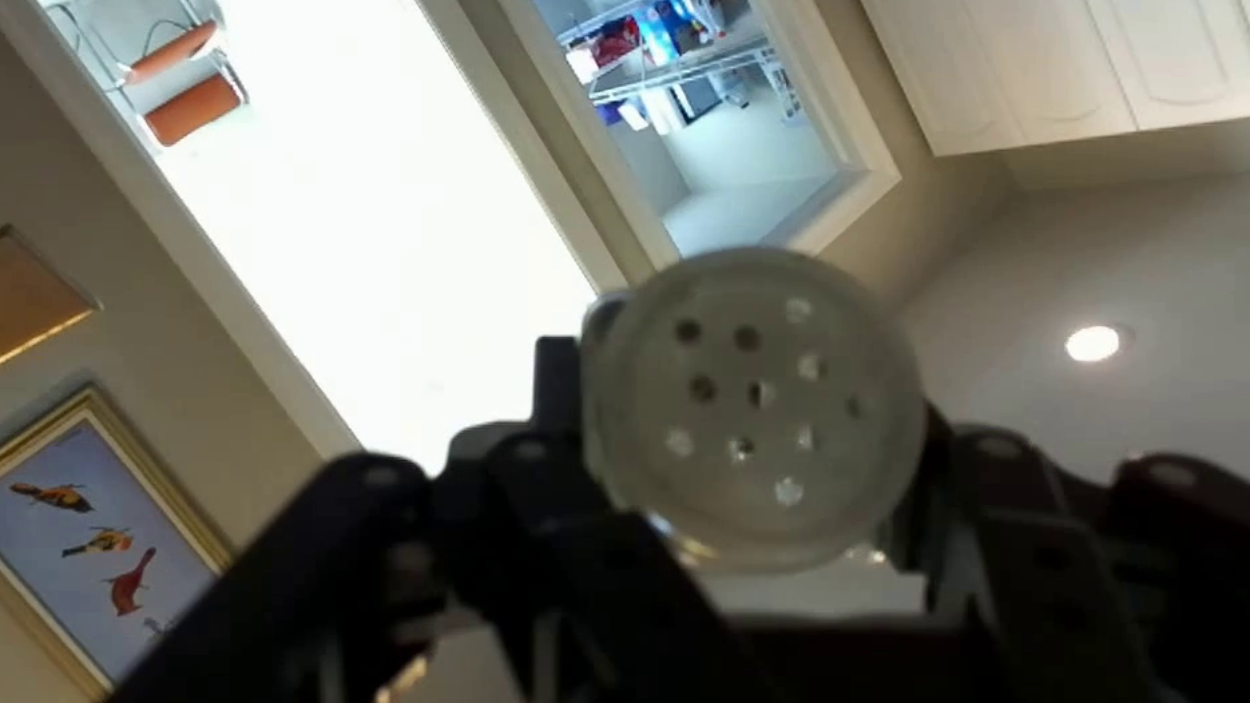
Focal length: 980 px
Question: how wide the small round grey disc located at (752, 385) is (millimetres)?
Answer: Probably around 48 millimetres.

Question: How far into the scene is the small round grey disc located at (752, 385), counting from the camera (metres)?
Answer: The depth is 0.142 metres.

